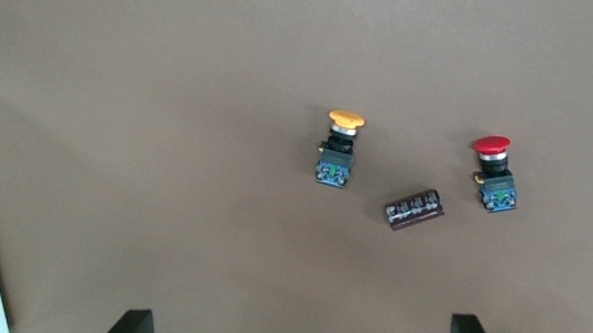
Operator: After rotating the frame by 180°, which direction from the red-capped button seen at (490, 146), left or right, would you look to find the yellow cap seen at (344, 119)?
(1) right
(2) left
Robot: 1
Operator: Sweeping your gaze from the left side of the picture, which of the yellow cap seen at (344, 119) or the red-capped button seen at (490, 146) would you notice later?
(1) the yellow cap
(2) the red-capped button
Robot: 2
